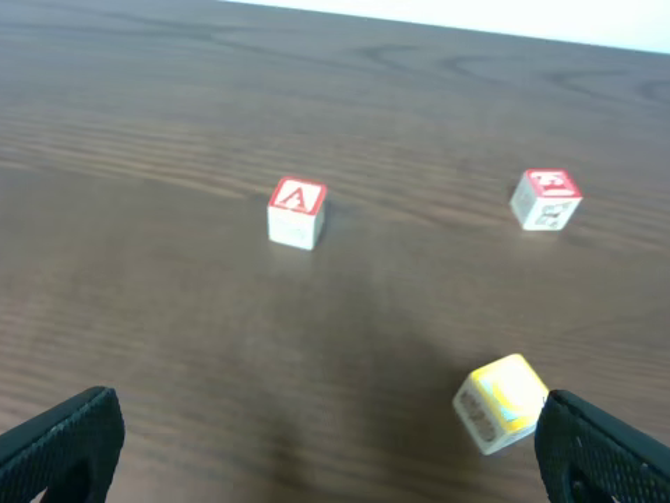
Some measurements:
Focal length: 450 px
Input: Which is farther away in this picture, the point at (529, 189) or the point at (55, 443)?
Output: The point at (529, 189)
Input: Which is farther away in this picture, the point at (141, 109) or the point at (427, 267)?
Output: The point at (141, 109)
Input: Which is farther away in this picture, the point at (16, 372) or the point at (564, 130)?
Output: The point at (564, 130)
